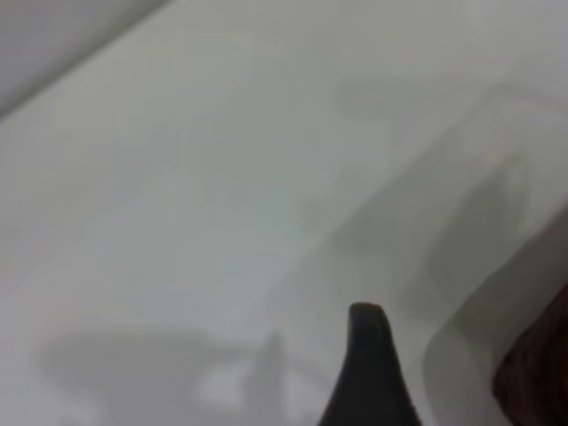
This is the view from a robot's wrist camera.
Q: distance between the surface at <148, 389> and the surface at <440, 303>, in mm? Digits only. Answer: 206
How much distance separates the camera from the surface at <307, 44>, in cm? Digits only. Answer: 42.2
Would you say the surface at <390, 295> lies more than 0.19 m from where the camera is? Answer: yes
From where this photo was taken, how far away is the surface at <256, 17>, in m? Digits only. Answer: 0.420
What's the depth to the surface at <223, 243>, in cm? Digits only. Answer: 37.3
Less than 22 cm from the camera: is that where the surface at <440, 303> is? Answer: no
